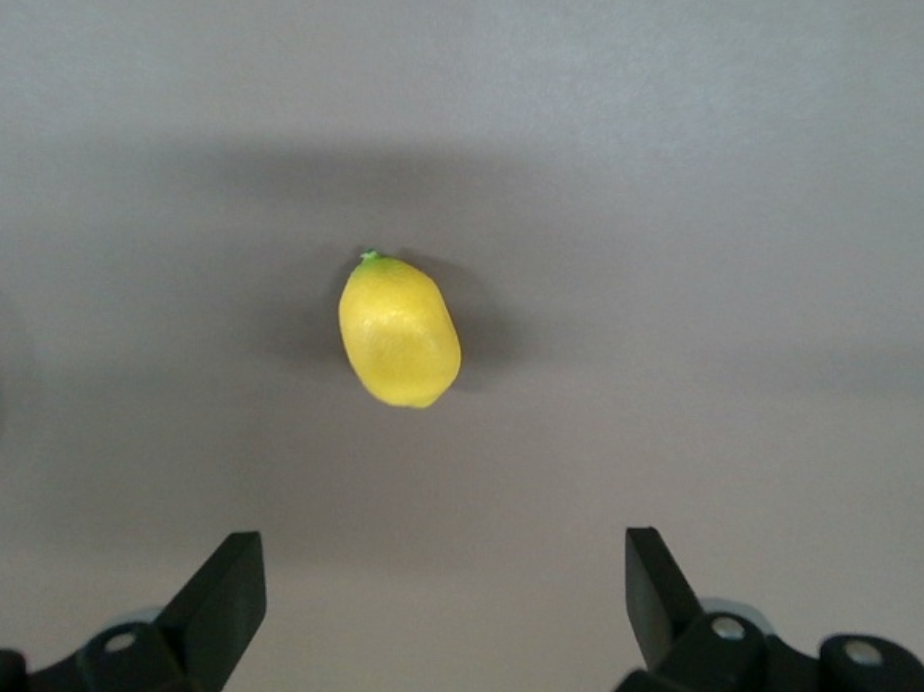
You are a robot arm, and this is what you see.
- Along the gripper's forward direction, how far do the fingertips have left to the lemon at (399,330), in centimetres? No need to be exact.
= 17
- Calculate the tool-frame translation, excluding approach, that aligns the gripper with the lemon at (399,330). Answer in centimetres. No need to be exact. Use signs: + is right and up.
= (-3, 3)
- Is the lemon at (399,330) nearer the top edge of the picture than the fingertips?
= yes
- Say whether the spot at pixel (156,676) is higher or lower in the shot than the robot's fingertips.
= lower
